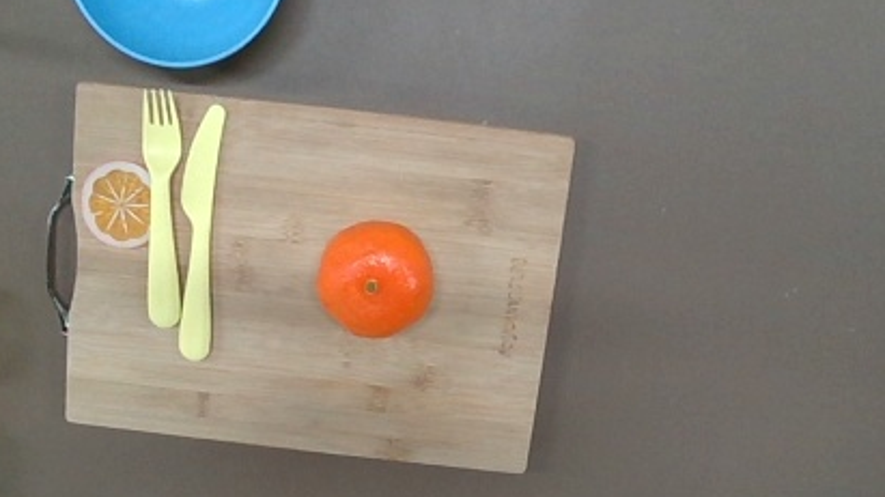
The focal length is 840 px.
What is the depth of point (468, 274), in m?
0.567
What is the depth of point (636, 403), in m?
0.594
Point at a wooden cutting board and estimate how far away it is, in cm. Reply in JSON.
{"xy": [444, 390], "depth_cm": 58.3}
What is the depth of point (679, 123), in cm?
55.8
